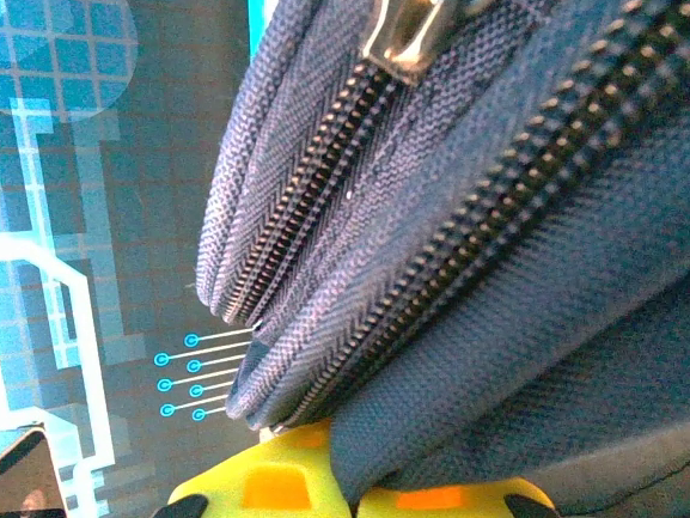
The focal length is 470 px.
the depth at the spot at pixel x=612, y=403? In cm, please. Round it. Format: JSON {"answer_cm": 6}
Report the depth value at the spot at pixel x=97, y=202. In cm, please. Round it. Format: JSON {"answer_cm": 52}
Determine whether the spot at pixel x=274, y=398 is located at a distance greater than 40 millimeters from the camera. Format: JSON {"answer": true}
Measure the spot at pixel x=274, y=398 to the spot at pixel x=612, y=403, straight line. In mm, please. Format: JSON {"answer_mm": 53}
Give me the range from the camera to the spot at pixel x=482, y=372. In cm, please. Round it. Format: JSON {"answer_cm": 6}
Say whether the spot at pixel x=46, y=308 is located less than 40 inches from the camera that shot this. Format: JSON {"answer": true}
